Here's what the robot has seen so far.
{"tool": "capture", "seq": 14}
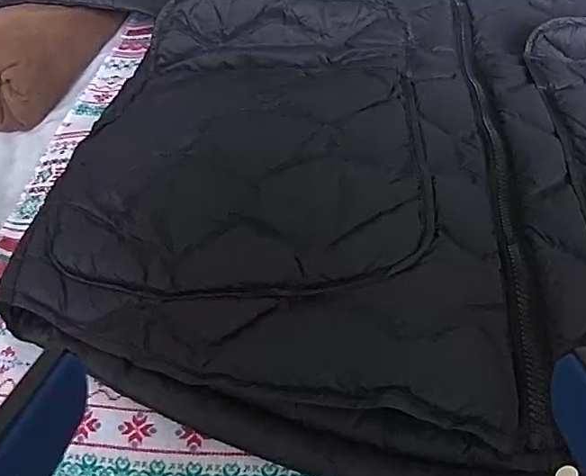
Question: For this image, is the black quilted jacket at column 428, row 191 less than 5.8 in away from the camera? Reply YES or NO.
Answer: NO.

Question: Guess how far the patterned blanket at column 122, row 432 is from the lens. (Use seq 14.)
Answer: 9.9 in.

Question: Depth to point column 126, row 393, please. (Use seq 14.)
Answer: 10.0 in.

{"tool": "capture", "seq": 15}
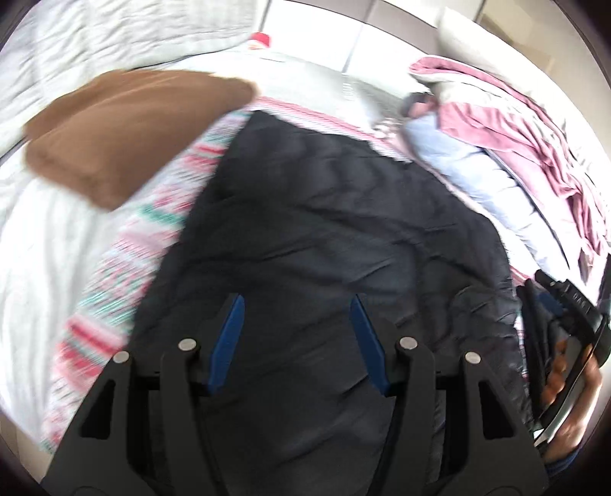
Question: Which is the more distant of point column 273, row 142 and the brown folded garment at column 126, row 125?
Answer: Point column 273, row 142.

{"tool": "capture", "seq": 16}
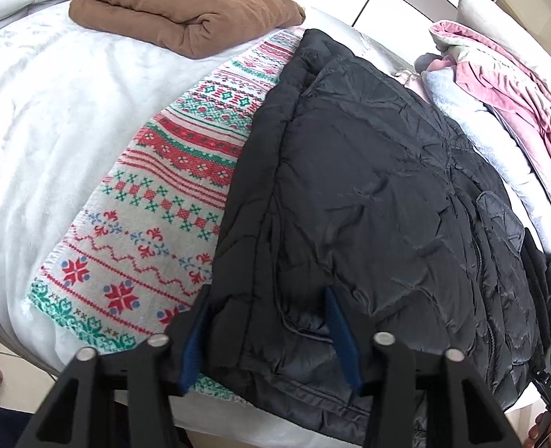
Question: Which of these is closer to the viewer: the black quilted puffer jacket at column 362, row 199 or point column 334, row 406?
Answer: Point column 334, row 406.

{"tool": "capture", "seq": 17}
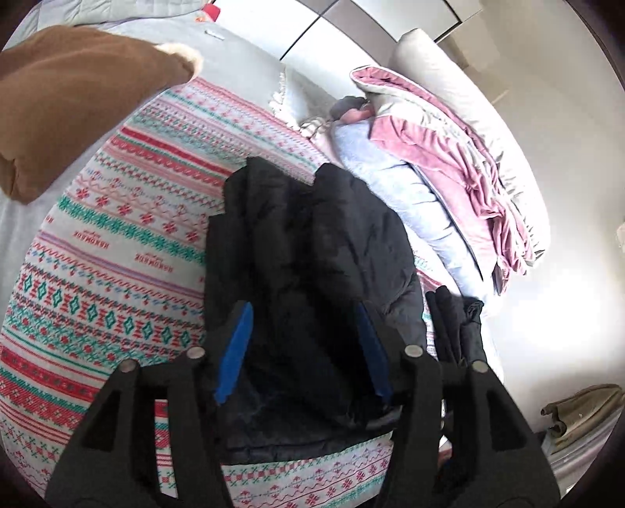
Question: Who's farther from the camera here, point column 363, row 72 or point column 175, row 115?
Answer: Point column 363, row 72.

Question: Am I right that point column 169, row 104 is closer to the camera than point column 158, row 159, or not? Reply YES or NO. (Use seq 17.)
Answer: NO.

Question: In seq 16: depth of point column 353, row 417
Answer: 3.7 in.

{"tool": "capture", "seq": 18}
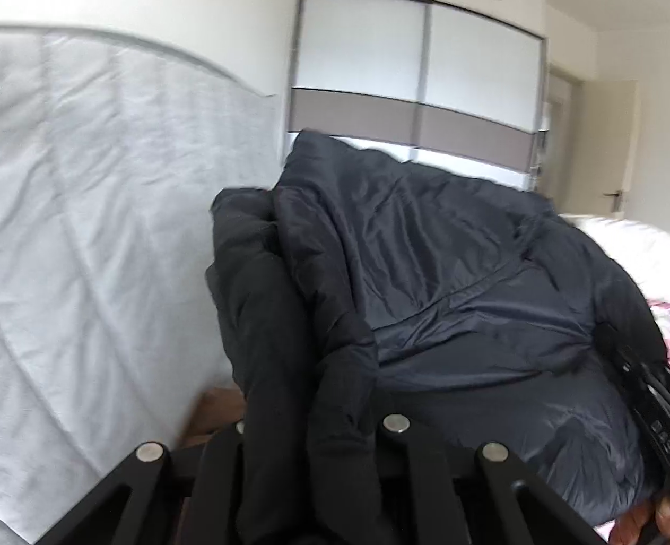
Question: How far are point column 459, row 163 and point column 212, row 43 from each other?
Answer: 68.8 in.

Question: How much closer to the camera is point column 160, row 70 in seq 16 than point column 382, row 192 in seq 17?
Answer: 16.0 in.

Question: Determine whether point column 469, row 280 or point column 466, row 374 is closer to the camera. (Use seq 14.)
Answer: Point column 466, row 374.

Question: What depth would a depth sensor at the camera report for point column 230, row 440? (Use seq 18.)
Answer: 2.9 in.

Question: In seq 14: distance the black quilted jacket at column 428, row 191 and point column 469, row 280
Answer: 2.6 in.

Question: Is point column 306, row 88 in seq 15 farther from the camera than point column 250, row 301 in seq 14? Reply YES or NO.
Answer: YES.

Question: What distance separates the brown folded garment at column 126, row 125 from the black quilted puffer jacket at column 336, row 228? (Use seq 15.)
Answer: 11.4 in.

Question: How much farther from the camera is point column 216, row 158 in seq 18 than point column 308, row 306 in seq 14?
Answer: 20.9 in.

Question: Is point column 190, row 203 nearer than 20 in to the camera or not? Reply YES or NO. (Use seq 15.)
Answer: YES.

